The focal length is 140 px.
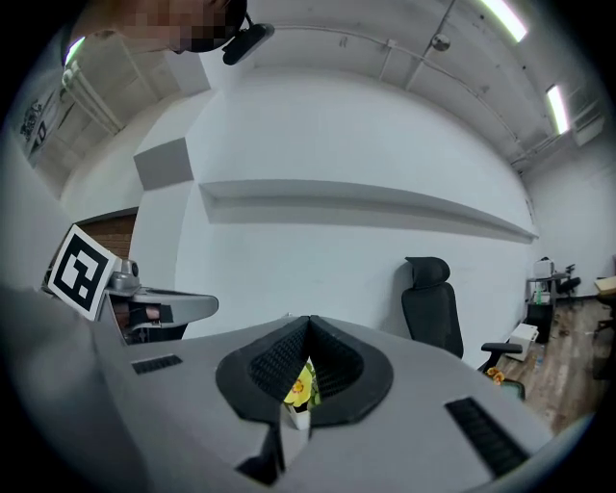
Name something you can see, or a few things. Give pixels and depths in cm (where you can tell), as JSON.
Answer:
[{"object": "flower", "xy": [300, 386]}, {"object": "black office chair", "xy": [428, 303], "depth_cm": 56.1}]

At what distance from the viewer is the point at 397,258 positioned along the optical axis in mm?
730

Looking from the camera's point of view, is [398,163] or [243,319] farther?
[398,163]

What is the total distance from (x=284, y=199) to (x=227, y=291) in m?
0.544

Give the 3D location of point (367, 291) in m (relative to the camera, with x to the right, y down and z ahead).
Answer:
(0.288, 0.229, 0.684)

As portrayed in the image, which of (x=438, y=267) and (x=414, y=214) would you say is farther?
(x=414, y=214)

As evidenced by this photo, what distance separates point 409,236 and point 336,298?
565mm

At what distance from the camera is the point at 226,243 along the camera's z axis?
26.66 inches

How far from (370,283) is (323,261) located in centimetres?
26.3

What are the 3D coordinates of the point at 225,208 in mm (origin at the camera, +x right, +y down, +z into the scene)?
(-454, -201, 710)

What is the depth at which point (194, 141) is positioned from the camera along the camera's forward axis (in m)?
0.486

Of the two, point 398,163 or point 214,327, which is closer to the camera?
point 214,327

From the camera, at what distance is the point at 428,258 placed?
68.7 cm

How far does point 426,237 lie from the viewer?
2.533 ft

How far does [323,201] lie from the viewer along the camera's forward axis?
2.482 ft

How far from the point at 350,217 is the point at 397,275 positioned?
1.334ft

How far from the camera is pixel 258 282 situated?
655mm

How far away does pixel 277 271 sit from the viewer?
0.671 meters
